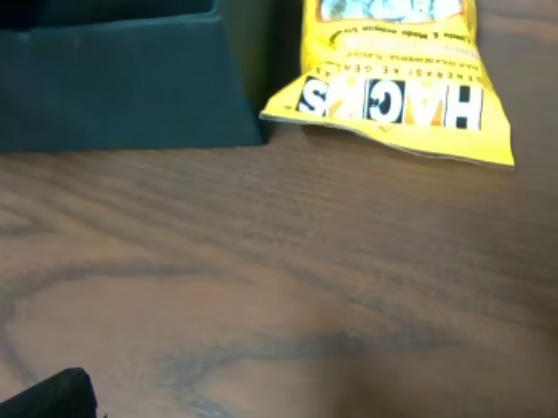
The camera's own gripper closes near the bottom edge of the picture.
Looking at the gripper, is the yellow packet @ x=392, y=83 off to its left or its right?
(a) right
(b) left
(a)
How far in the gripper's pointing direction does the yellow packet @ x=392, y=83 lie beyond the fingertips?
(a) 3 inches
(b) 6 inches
(b)
